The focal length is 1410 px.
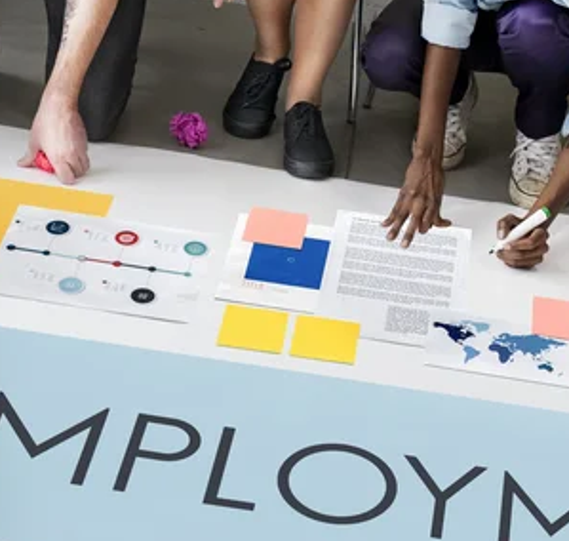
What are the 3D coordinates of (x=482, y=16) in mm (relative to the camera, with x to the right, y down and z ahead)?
(392, -502, 2811)

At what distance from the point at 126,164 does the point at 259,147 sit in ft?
1.07

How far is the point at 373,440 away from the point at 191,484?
11.7 inches

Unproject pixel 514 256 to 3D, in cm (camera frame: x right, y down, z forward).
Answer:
(42, -3, 257)

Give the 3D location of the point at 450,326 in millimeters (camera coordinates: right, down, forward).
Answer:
(285, 96, 2416)

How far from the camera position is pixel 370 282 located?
98.4 inches

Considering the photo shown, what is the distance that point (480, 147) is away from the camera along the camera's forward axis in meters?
3.11

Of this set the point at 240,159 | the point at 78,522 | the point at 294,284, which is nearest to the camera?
the point at 78,522

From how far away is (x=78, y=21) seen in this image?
2739 millimetres

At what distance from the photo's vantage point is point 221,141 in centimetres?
298

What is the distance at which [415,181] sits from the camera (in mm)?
2654

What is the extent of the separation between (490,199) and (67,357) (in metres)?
1.05

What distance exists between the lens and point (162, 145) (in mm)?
2930

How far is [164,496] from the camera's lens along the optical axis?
202cm

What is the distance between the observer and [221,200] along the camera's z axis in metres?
2.69

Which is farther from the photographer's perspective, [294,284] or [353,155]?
[353,155]

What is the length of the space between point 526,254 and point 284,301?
47 centimetres

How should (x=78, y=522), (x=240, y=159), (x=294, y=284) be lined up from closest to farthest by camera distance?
(x=78, y=522) < (x=294, y=284) < (x=240, y=159)

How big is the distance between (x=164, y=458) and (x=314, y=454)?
0.74 feet

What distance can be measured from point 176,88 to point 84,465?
1322mm

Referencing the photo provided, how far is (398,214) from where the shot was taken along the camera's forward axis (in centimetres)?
263

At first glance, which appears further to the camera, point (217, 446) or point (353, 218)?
point (353, 218)

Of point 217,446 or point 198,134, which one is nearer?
point 217,446
